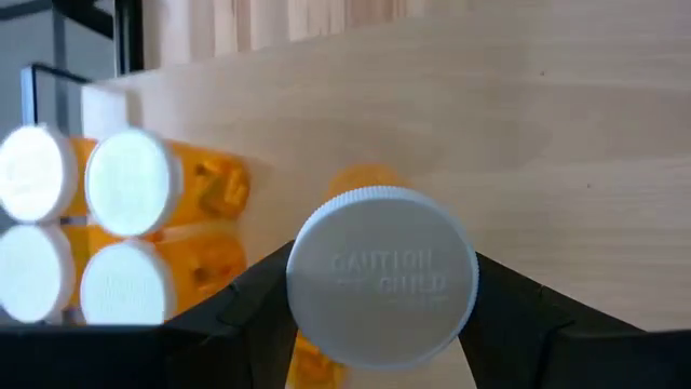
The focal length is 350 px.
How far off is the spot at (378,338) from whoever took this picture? 3.3in or so.
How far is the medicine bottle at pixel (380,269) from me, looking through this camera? It's roughly 3.1in from the lens.
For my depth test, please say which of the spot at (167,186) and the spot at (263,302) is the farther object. The spot at (167,186), I'd say.
